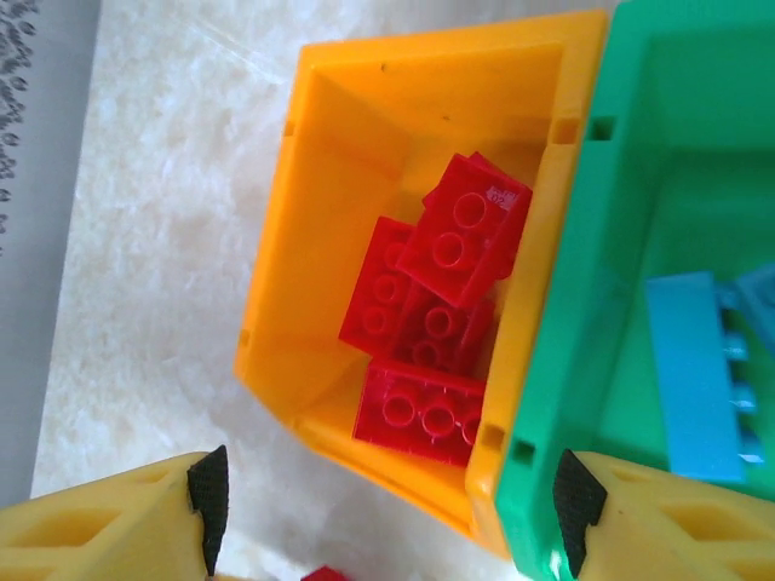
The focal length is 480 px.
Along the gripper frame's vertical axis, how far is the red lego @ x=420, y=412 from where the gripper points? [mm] Down 51mm.
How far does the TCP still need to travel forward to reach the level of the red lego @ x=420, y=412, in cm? 8.1cm.
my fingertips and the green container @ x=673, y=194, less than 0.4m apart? Yes.
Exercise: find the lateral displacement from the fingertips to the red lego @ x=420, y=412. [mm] Right 13mm.
